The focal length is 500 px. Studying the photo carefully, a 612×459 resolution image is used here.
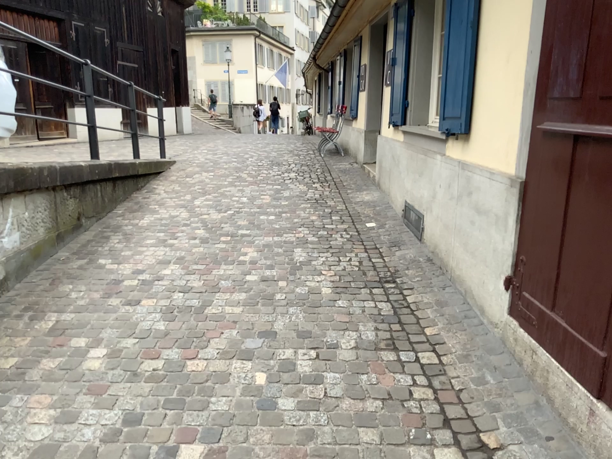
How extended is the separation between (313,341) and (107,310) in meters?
1.32

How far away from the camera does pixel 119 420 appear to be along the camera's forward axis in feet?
7.04

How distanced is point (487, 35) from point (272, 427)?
230 centimetres

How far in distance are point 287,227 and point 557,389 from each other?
3247mm

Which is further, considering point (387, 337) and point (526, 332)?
point (387, 337)

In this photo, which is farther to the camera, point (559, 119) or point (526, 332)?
point (526, 332)

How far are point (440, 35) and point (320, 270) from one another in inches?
73.7

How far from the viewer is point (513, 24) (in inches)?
96.0

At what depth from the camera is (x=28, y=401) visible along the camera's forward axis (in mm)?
2258

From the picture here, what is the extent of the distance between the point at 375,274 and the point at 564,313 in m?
1.84

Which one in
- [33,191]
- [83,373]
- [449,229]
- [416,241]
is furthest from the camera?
[416,241]

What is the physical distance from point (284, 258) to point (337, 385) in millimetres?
1806

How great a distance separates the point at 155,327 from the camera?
2943mm

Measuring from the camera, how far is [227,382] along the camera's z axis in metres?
2.44

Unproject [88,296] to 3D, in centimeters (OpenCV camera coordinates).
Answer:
(-141, 44, 334)

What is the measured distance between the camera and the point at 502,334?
101 inches

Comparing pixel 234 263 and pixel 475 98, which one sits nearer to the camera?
pixel 475 98

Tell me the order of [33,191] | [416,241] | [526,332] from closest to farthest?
1. [526,332]
2. [33,191]
3. [416,241]

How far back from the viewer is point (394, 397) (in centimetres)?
234

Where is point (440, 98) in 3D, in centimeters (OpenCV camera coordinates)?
(94, -89, 340)

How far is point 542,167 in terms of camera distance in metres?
2.15

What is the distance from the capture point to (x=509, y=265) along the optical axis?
8.11 feet

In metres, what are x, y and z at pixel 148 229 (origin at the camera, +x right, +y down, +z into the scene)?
(-1.45, 0.00, 4.78)
